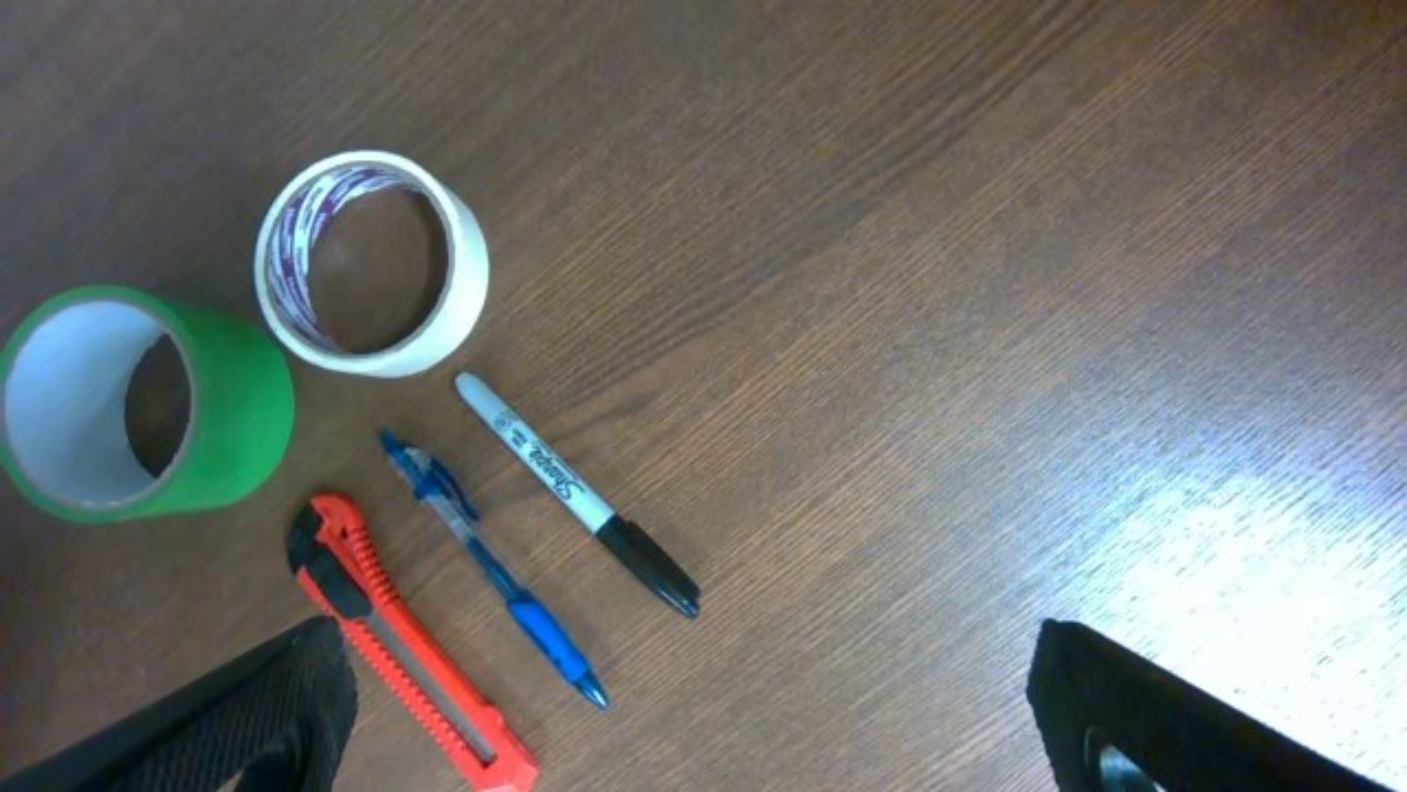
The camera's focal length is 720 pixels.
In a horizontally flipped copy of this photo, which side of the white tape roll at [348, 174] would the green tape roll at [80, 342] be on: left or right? Right
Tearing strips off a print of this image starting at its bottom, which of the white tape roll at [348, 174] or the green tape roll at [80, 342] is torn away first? The green tape roll
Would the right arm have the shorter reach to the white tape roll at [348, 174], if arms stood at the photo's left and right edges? No
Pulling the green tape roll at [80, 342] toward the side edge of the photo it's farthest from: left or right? Right
